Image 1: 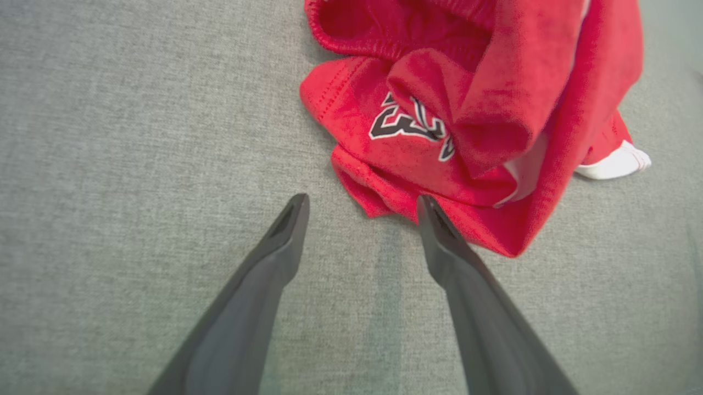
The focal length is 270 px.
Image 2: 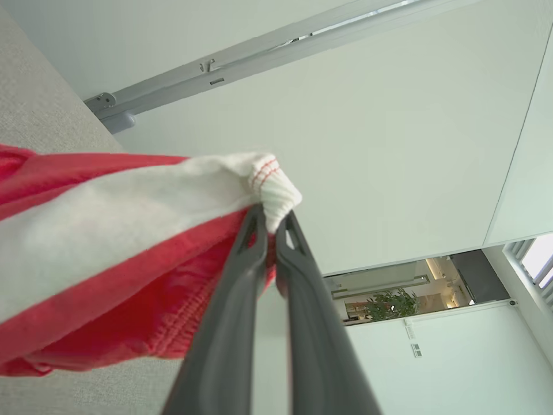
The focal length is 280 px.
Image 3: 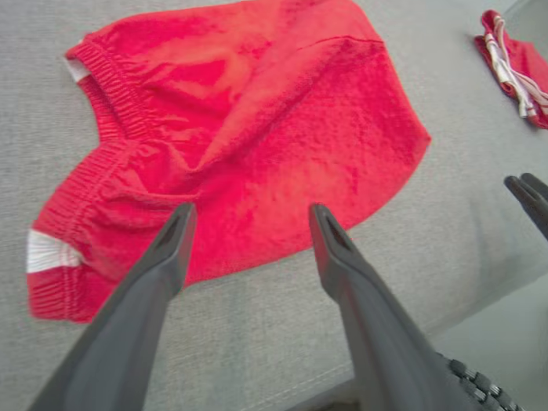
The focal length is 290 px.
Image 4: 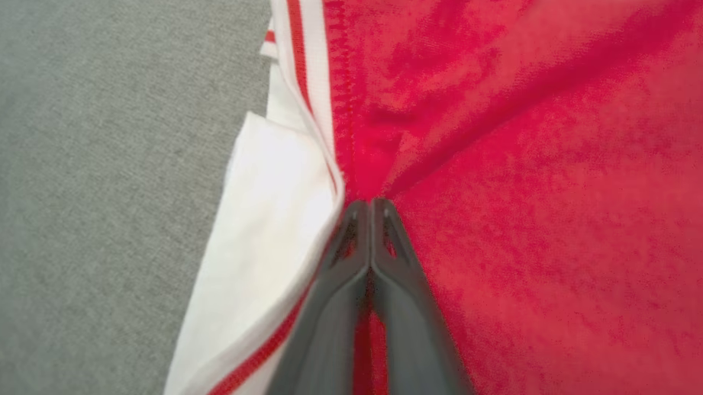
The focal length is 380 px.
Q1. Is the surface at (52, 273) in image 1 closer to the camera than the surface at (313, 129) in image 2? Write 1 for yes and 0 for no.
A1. 1

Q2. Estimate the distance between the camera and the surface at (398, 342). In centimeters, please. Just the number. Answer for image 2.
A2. 297.4

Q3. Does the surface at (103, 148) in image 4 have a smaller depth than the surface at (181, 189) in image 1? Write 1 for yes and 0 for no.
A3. 0

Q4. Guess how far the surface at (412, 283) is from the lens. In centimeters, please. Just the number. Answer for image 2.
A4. 386.9

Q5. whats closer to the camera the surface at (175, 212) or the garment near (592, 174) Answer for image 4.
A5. garment near (592, 174)

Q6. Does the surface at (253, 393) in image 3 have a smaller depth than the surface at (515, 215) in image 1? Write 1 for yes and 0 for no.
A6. 0

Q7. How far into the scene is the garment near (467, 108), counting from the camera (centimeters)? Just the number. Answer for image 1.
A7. 8.8

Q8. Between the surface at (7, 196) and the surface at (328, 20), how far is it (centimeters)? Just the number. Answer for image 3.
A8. 23.3

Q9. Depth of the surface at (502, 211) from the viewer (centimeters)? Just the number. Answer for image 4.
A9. 10.5

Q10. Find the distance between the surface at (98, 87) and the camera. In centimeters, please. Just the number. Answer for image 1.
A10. 10.8

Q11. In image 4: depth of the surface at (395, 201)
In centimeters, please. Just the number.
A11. 11.4

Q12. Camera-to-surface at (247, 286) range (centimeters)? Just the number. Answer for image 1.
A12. 6.8

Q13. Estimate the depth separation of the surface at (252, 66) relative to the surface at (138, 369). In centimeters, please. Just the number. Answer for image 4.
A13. 2.9

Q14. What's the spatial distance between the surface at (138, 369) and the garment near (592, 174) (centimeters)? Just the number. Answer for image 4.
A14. 14.4

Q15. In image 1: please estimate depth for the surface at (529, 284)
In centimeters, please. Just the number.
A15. 13.7

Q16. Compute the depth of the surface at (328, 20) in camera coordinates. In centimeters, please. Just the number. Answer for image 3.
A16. 19.4

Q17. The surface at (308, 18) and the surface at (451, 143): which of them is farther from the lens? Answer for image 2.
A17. surface at (451, 143)

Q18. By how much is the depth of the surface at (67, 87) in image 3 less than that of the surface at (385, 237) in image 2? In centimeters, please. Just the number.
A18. 85.6

